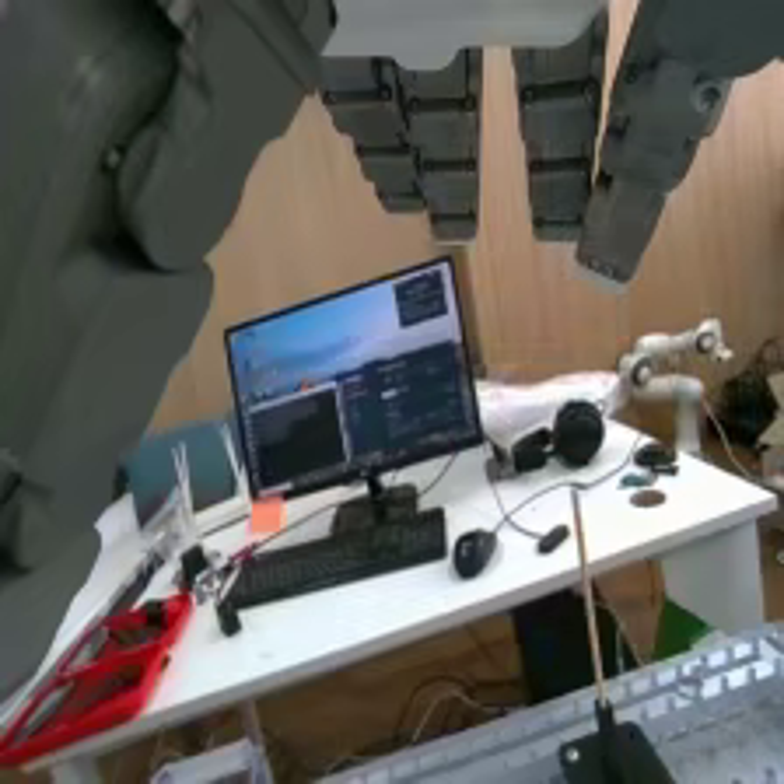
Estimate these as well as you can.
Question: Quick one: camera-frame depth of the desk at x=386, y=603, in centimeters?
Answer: 78.6 cm

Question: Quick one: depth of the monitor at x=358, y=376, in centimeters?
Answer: 107.8 cm

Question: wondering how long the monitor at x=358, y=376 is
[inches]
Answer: 21.0 in

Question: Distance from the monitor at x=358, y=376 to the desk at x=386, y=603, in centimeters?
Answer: 41.6 cm

